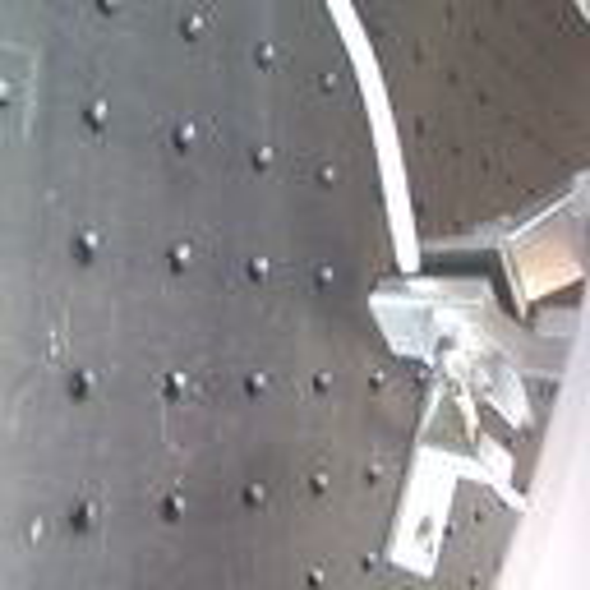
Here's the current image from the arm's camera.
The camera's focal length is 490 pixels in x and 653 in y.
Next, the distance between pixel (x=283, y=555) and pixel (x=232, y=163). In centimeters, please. 9.2 centimeters.
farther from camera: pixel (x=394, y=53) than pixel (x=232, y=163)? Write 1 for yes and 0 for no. 1
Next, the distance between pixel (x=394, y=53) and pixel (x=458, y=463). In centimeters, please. 12.3 centimeters.
